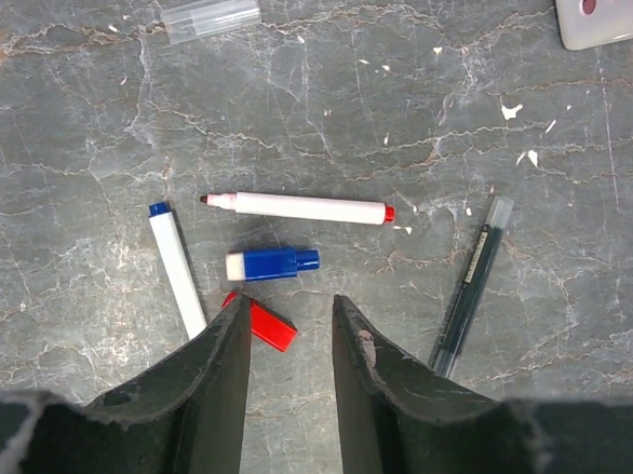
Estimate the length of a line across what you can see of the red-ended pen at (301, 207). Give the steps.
Actual span ≈ 8.6 cm
Opposite edges: (200, 200), (394, 214)
Span in pixels = sqrt((394 - 200)^2 + (214 - 200)^2) = 195 px
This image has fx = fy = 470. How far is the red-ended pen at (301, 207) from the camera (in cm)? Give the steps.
Depth = focal length * actual span / span in pixels = 470 * 8.6 / 195 = 20.7 cm
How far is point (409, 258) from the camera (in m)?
0.223
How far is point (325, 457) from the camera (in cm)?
22.6
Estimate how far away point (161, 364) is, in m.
0.093
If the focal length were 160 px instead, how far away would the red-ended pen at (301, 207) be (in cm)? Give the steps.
Depth = focal length * actual span / span in pixels = 160 * 8.6 / 195 = 7.1 cm
